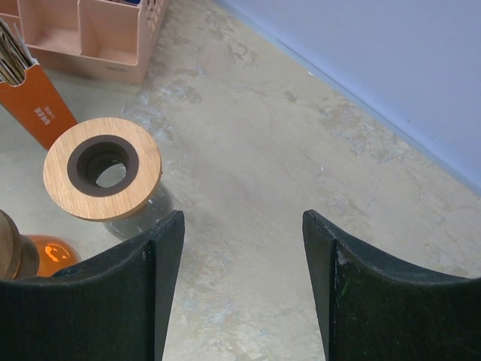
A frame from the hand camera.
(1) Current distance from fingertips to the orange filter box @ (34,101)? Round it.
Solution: 32 centimetres.
